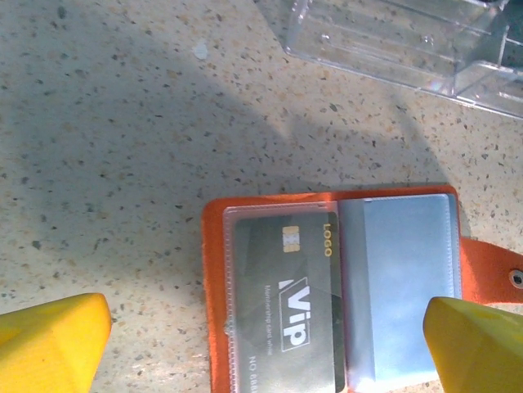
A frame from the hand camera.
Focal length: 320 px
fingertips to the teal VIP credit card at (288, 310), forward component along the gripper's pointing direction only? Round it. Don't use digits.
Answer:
three centimetres
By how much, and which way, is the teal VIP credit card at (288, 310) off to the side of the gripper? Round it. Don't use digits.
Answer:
one centimetre to the right
